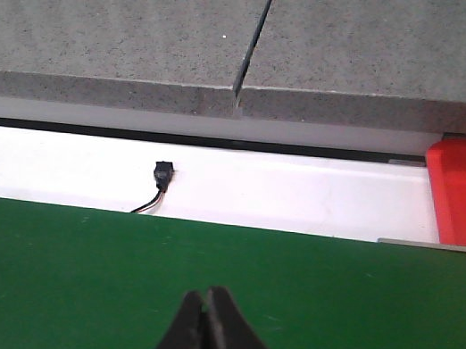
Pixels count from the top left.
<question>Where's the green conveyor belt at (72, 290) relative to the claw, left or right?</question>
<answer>Left</answer>
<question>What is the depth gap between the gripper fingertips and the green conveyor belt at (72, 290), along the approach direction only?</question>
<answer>Around 0.202m</answer>
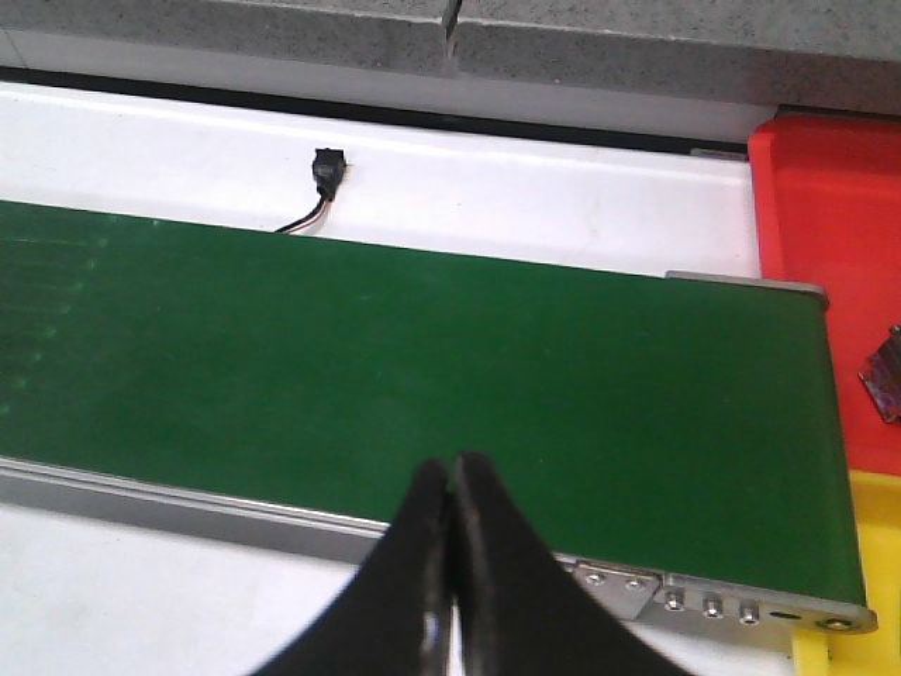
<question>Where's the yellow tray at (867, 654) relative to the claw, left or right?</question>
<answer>Right</answer>
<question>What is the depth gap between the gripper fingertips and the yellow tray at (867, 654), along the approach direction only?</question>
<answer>Around 0.147m</answer>
